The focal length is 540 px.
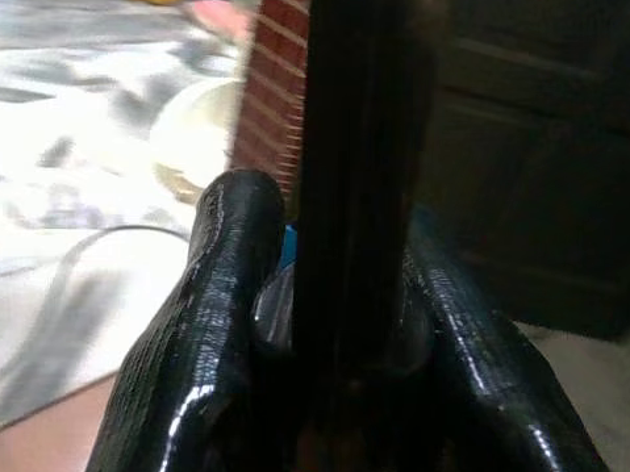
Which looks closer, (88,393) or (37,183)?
(88,393)

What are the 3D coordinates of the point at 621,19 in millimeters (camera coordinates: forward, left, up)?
(844, -472, 336)

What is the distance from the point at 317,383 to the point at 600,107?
1.013 m

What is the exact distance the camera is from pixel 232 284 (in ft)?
0.218

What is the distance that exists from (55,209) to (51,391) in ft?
1.482

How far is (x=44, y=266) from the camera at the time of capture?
3.400 feet

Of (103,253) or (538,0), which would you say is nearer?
(538,0)

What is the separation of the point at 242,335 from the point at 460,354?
0.025 m

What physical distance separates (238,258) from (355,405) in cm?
2.4

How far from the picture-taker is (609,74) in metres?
0.891

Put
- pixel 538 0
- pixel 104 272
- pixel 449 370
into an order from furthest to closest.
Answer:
pixel 104 272
pixel 538 0
pixel 449 370

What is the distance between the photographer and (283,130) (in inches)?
36.17

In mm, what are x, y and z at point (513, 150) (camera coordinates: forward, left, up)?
(976, -353, 153)

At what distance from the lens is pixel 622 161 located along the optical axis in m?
0.989

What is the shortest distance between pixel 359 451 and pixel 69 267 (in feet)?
3.618

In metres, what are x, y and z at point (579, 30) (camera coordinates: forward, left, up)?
(0.851, -0.412, 0.321)

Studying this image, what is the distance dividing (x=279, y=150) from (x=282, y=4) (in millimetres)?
242

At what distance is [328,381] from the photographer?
0.202 ft

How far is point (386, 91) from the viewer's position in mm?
63

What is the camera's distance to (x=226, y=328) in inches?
2.41

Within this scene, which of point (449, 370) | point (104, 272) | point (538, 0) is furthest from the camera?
point (104, 272)

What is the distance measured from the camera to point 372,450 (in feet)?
0.221
